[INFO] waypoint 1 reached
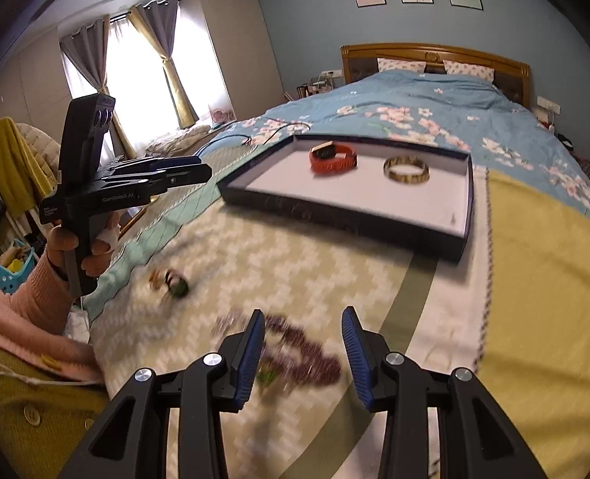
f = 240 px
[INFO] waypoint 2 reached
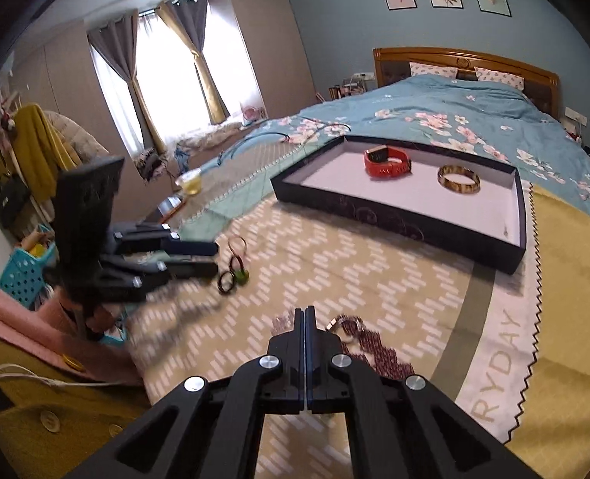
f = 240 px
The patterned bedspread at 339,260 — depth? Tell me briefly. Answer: It's 21.3 centimeters away.
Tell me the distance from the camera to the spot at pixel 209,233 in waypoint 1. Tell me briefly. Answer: Around 27.9 centimeters.
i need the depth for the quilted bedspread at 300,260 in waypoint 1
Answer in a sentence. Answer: The quilted bedspread at 300,260 in waypoint 1 sits about 21.0 centimeters away.
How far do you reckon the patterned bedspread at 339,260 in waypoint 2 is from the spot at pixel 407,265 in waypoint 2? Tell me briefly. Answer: Somewhere around 6.2 centimeters.
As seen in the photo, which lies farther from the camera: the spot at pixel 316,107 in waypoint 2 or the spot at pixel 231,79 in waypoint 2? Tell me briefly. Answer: The spot at pixel 231,79 in waypoint 2 is further.
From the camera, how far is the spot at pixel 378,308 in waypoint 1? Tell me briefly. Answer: 15.6 centimeters.
